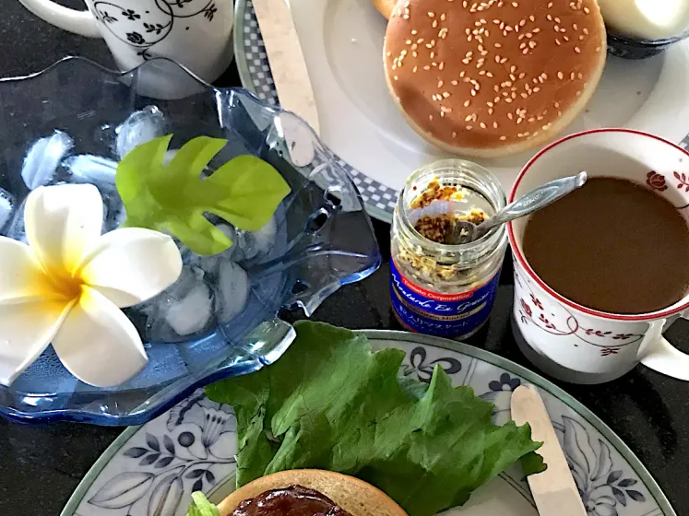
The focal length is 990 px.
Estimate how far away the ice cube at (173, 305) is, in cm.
42.0
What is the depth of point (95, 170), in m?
0.45
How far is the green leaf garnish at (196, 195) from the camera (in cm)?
40.5
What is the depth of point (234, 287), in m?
0.43
